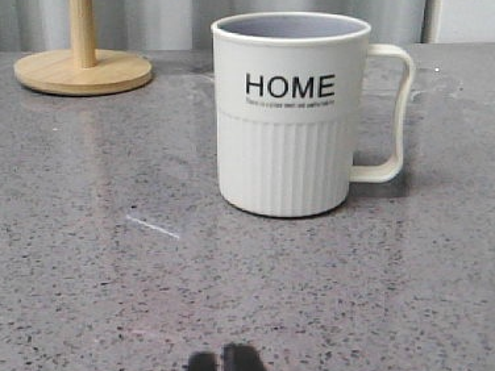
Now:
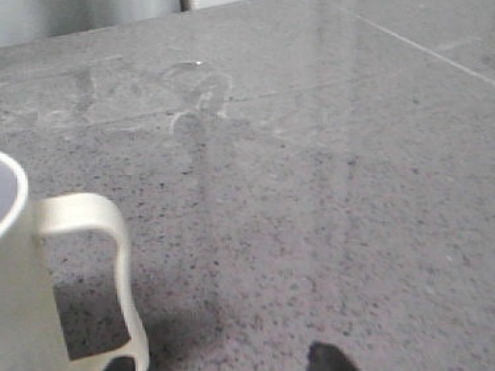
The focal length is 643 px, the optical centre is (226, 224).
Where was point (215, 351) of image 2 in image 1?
[438, 189]
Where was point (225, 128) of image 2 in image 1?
[455, 102]
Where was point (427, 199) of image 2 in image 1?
out of view
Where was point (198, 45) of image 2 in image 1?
[435, 61]
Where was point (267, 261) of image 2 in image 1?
[481, 161]
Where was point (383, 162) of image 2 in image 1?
out of view
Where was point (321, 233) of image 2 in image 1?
out of view
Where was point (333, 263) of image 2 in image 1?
out of view
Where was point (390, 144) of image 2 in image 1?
out of view
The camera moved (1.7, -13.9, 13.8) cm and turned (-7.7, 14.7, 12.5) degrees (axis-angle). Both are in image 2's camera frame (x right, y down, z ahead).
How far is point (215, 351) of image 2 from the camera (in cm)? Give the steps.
Same point in image 1: (438, 189)
Lens distortion: small
Without the rotation = (438, 189) rotated by (7.7, -14.7, -12.5) degrees = (248, 79)
Shift in y = 79 - 351 = -272 px
Pixels from centre = 79 - 224 = -145 px
Depth = (focal length * move down - pixels from centre * move ahead) / shift = (643 * (-13.9) - (-145) * 13.8) / (-272) = (-8937.7 - (-2001)) / (-272) = -6936.7 / (-272) = 25.5 cm
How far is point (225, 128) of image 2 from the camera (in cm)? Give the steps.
Same point in image 1: (455, 102)
Lens distortion: small
Without the rotation = (455, 102) rotated by (7.7, -14.7, -12.5) degrees = (247, -11)
Shift in y = -11 - 128 = -139 px
Pixels from centre = -11 - 224 = -235 px
Depth = (focal length * move down - pixels from centre * move ahead) / shift = (643 * (-13.9) - (-235) * 13.8) / (-139) = (-8937.7 - (-3243)) / (-139) = -5694.7 / (-139) = 41.0 cm
